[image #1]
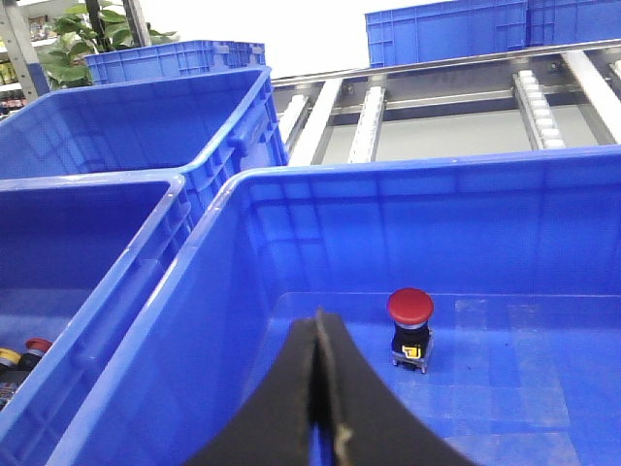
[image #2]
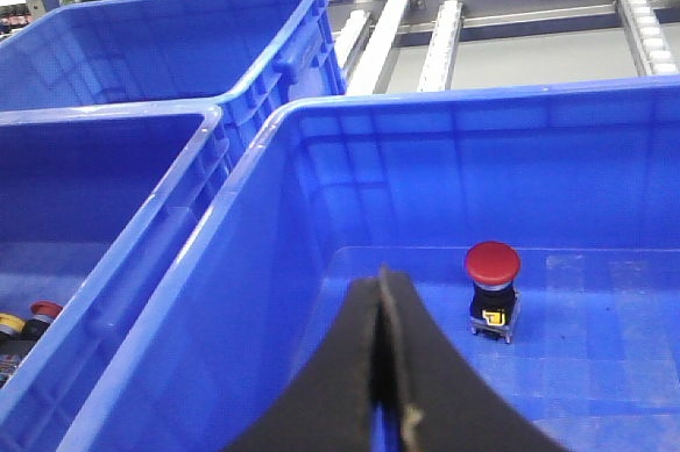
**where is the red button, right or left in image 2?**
Right.

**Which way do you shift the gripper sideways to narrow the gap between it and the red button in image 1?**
Right.

